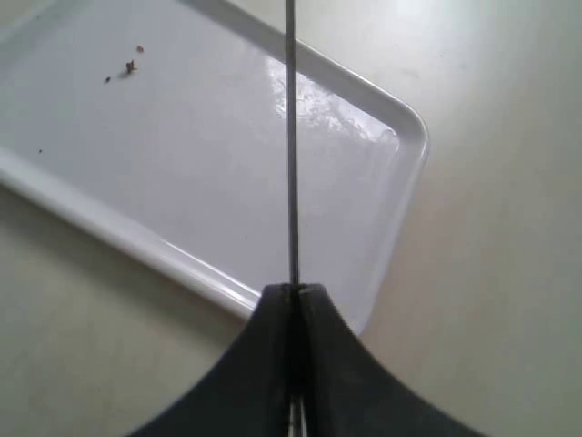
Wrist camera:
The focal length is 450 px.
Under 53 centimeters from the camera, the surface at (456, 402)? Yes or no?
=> Yes
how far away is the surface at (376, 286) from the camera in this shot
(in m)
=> 0.260
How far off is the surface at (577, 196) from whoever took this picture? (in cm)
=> 35.2
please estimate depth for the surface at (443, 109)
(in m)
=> 0.352
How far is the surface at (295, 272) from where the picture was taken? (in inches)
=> 9.9
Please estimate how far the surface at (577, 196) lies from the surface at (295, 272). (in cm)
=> 24.7
